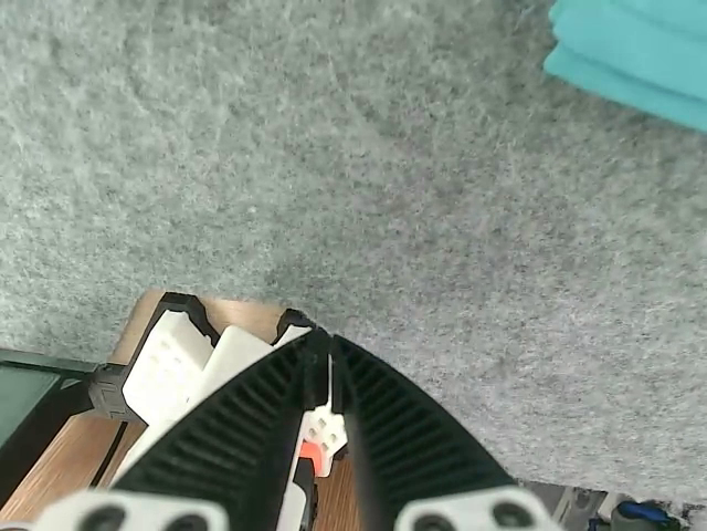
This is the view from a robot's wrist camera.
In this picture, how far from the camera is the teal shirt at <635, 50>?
108 mm

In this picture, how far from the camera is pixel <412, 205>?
173 mm

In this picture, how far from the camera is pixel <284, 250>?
192 mm

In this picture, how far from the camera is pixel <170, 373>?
217 mm

